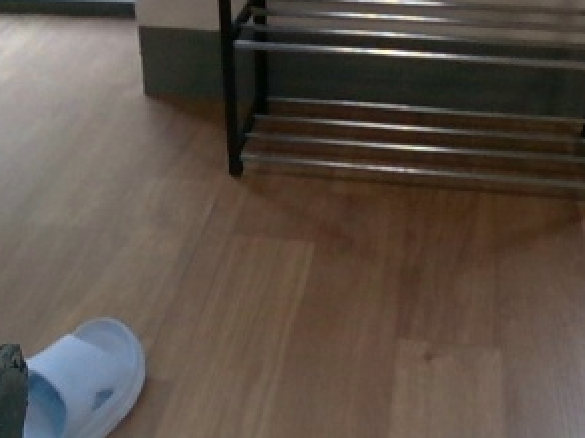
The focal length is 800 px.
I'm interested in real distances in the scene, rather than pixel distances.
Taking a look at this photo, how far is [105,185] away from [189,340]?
0.33 m

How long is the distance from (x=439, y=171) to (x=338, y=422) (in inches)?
18.28

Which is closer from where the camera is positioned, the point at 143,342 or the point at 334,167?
the point at 143,342

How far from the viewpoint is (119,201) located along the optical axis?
106.2 cm

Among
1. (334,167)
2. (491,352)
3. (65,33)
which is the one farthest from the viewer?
(65,33)

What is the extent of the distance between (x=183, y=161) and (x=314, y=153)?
0.619 ft

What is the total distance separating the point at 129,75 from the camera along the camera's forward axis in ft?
4.53

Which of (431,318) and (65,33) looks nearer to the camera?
(431,318)

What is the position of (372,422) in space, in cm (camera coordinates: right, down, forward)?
(7.6, 19.3, 76.6)

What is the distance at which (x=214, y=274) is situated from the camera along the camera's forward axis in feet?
3.09

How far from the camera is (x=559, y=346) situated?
0.85 m

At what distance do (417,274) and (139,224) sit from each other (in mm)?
355

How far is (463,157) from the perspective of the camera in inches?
45.57

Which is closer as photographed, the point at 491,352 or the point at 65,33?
the point at 491,352

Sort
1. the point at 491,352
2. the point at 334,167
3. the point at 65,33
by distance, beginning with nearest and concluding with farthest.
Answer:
the point at 491,352 → the point at 334,167 → the point at 65,33

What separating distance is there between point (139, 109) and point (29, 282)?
432 mm

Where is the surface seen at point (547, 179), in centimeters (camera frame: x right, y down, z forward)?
(35.6, -5.5, 111.4)

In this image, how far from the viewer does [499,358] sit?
0.83 metres

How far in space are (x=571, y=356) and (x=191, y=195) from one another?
51.9 centimetres

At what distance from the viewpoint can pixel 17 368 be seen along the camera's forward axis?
94 mm

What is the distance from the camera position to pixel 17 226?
1.02 meters

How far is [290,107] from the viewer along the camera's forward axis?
50.87 inches

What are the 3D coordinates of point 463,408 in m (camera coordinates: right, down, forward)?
(0.165, 0.183, 0.779)
